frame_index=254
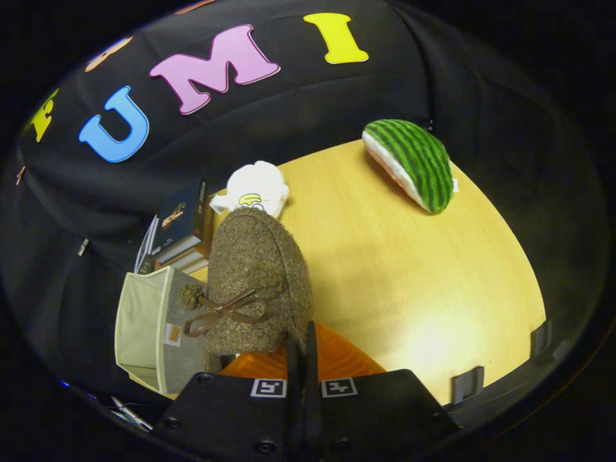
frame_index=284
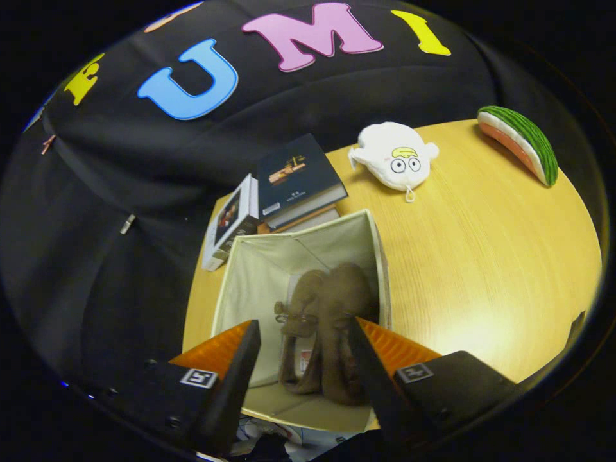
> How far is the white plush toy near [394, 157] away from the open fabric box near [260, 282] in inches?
14.2
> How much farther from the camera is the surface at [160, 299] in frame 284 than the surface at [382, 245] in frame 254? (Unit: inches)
14.0
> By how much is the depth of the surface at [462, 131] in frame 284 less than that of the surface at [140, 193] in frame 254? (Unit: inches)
9.5
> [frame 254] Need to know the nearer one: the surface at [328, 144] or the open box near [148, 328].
open box near [148, 328]
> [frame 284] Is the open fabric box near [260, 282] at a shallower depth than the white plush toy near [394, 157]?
yes
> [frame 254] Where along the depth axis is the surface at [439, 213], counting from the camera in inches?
14.6
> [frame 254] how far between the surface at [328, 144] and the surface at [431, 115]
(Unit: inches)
21.5
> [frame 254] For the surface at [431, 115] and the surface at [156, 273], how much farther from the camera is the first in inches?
16.0
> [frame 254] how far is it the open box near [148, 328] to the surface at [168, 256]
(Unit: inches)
8.5
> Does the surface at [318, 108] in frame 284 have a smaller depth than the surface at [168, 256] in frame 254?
no
